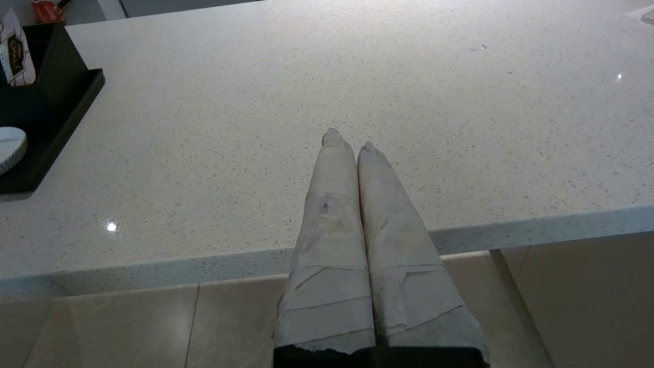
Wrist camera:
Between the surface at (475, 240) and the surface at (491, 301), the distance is 99.9 centimetres.
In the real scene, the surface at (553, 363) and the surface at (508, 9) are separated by 83.9 centimetres, point to point.
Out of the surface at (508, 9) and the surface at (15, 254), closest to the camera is the surface at (15, 254).
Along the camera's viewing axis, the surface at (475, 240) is 33.2 centimetres out.
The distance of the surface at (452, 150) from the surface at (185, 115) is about 32.2 centimetres.
